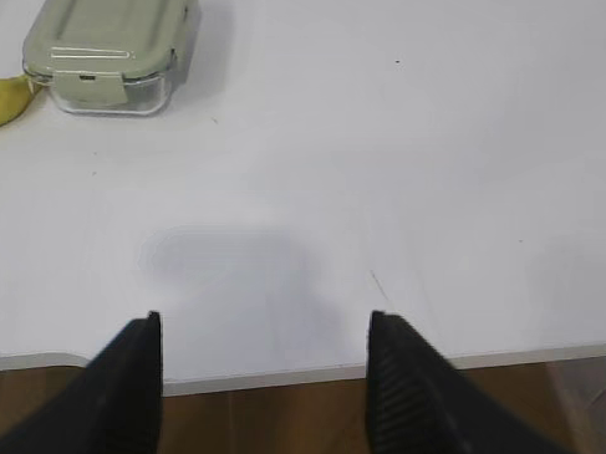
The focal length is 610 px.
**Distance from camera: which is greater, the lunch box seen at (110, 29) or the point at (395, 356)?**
lunch box seen at (110, 29)

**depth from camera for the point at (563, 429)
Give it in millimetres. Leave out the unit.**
1200

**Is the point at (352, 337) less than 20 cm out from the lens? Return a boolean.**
False

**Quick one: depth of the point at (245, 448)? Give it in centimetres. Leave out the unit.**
120.1

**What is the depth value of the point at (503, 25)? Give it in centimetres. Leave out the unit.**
52.1

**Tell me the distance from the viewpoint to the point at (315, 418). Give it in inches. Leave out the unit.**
49.0

